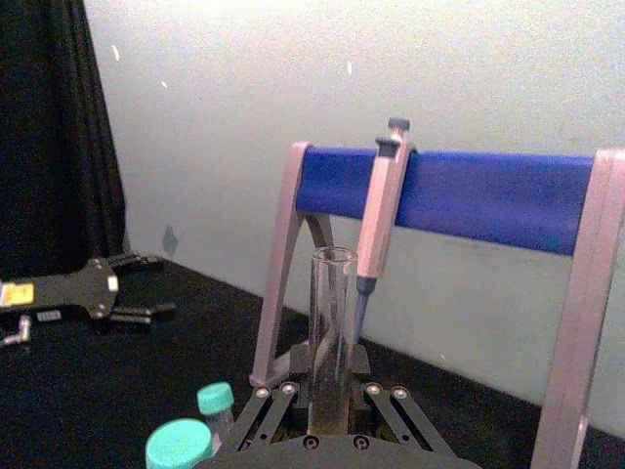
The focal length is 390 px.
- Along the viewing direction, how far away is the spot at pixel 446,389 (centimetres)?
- The estimated depth of the spot at pixel 446,389 from the camera is 43.2 centimetres.
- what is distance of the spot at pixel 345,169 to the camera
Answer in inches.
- The distance from the camera to the spot at pixel 345,169 is 14.9 inches.
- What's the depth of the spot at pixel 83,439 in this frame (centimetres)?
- Relative to the camera, the spot at pixel 83,439 sits at a depth of 36.7 centimetres.
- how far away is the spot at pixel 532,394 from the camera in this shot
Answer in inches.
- The spot at pixel 532,394 lies at roughly 16.4 inches from the camera.
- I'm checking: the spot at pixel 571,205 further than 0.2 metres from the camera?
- yes
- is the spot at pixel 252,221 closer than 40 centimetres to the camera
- no
